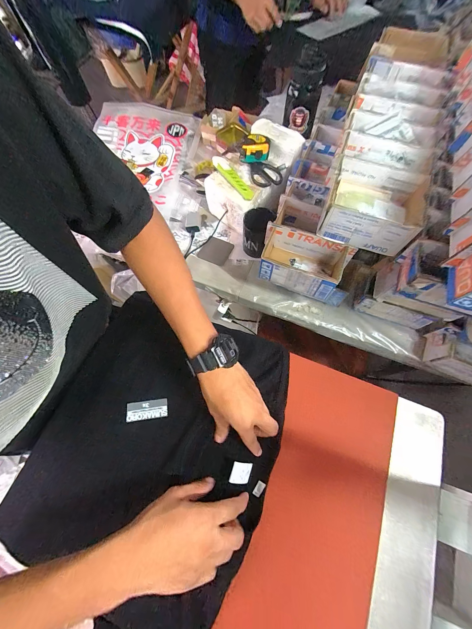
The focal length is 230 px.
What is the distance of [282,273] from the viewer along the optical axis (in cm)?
46.8

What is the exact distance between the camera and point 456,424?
60.8 centimetres

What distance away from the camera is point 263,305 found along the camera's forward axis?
58.9 centimetres

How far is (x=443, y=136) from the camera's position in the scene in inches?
18.12

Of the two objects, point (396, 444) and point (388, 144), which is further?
point (388, 144)

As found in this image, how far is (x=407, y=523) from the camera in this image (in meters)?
0.335

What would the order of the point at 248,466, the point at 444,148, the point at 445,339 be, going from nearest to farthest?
the point at 248,466, the point at 444,148, the point at 445,339

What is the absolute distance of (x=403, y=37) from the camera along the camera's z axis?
0.593m

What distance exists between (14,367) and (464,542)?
2.394 ft

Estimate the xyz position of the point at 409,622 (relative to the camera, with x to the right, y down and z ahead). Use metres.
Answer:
(0.221, 0.393, 0.300)

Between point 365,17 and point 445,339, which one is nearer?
point 445,339

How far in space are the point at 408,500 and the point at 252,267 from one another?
1.726 ft

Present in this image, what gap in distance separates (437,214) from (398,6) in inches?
74.28

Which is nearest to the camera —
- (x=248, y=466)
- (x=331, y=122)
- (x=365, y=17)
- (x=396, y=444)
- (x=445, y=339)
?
(x=248, y=466)

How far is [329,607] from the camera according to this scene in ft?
0.964

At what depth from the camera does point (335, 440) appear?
362 millimetres

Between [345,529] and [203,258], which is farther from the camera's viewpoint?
[203,258]

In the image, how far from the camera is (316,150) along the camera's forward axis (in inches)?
22.75

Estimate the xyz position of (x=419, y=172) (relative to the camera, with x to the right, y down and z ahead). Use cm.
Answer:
(34.1, -26.3, 43.6)

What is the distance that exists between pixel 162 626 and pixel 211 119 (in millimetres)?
1142

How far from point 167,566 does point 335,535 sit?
0.226m

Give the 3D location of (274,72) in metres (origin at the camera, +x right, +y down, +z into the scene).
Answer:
(0.186, -1.175, 1.139)

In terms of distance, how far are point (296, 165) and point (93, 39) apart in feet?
4.759
